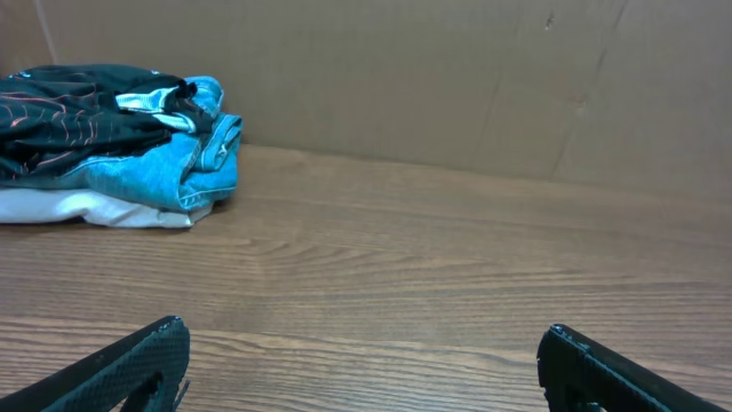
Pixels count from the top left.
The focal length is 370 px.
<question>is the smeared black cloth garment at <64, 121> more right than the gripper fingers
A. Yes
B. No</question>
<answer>B</answer>
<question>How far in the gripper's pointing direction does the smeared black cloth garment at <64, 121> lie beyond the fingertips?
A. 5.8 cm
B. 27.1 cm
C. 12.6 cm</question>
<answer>B</answer>
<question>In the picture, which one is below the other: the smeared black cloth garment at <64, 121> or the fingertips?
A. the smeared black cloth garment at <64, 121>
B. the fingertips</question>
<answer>B</answer>
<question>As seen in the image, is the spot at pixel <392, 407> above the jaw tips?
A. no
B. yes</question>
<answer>A</answer>
